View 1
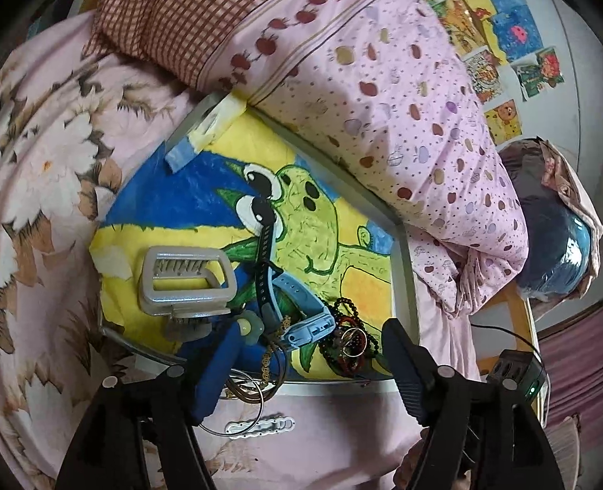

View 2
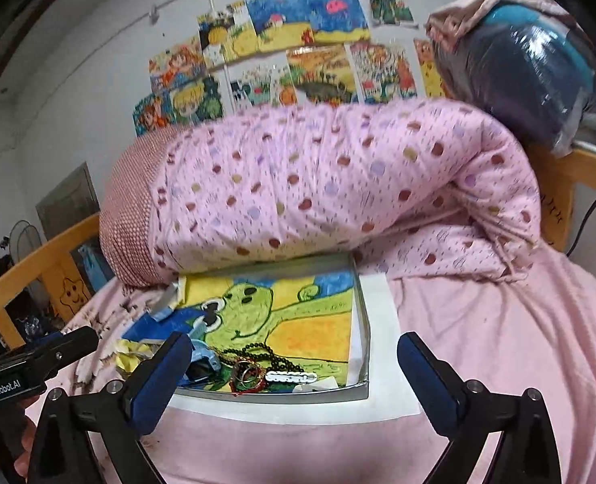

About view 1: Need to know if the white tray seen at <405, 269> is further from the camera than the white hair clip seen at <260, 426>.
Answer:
yes
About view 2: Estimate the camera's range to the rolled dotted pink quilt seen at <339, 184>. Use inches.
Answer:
approximately 12.4 inches
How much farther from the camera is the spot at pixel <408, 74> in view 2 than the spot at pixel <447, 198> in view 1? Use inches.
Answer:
22.0 inches
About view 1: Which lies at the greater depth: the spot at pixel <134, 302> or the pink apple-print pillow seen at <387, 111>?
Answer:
the pink apple-print pillow seen at <387, 111>
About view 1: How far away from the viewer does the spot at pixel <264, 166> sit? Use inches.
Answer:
approximately 10.1 inches
